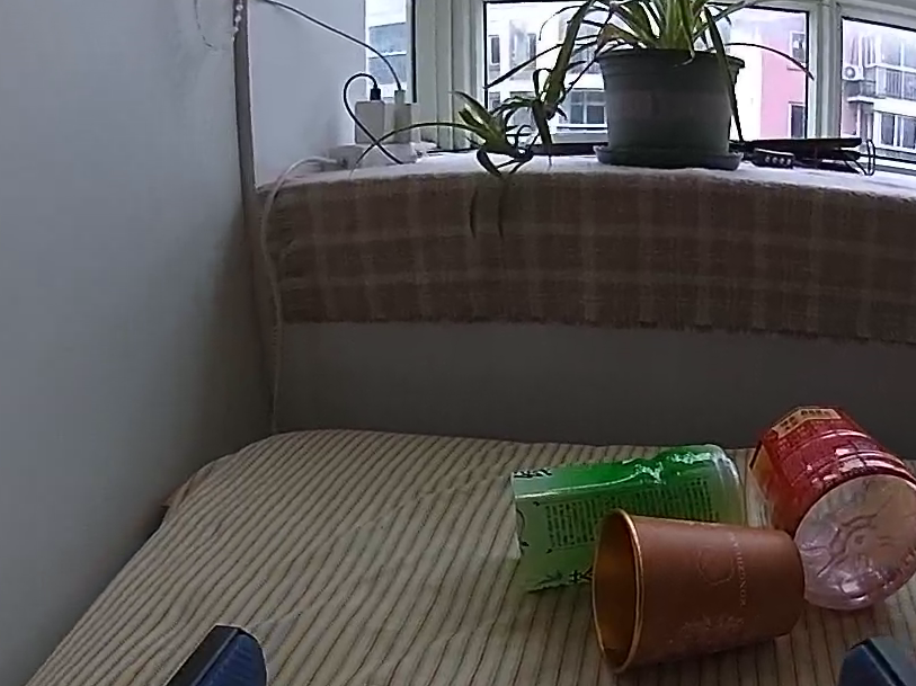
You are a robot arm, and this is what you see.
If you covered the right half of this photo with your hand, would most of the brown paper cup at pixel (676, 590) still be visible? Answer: No
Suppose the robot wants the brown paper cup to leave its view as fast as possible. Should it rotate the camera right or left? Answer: Left
